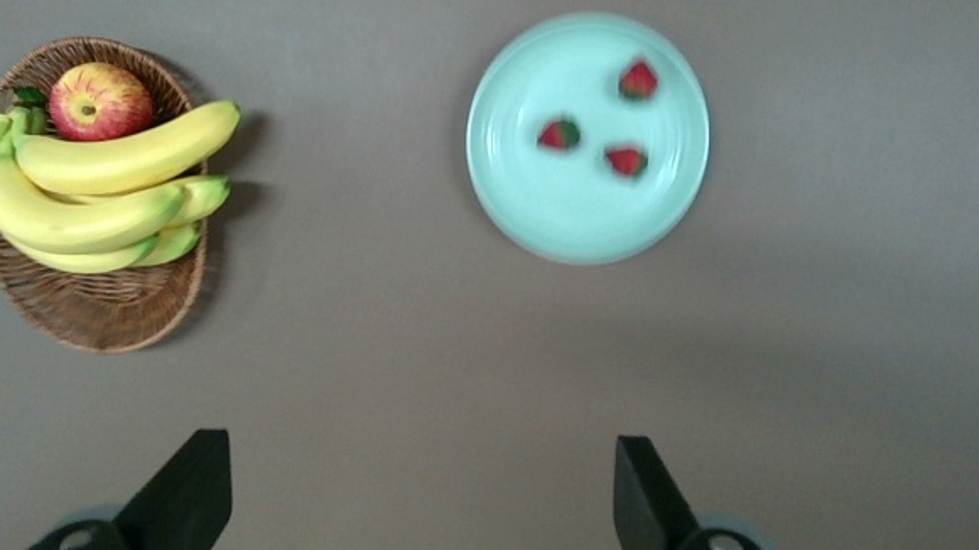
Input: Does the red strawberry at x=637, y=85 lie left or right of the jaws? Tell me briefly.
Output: Right, judging by the image.
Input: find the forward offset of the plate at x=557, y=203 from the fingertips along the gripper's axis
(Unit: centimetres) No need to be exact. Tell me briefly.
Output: Close to 40 centimetres.
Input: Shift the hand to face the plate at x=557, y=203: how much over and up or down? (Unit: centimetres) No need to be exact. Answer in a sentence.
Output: 9 centimetres to the right and 4 centimetres up should do it.
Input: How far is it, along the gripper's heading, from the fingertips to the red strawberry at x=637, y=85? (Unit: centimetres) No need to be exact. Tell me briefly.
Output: Roughly 38 centimetres ahead of the tips.
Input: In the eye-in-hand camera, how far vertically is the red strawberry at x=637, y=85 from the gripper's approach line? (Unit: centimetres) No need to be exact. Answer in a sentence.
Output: Move 14 centimetres up.
